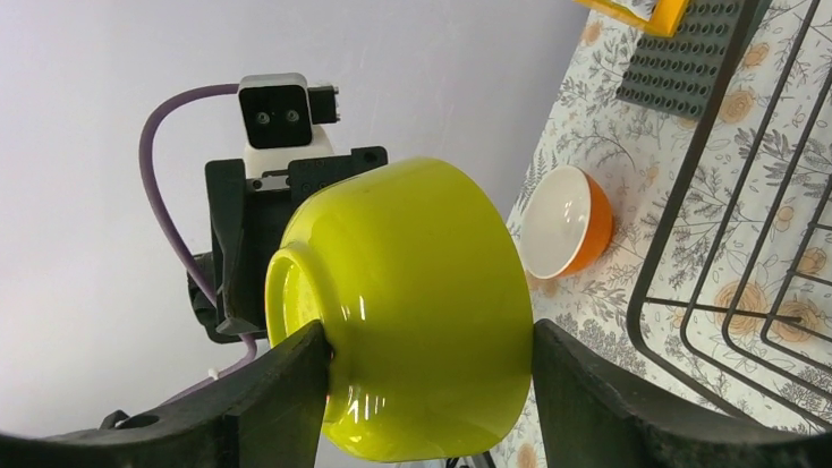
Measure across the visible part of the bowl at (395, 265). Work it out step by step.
Physical size ~ 8.8 cm
Opposite edges: (352, 178), (449, 455)
Size in the image = sqrt((449 - 352)**2 + (455 - 178)**2) = 293 px
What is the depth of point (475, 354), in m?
0.132
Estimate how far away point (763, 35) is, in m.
0.373
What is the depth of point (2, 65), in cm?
53.3
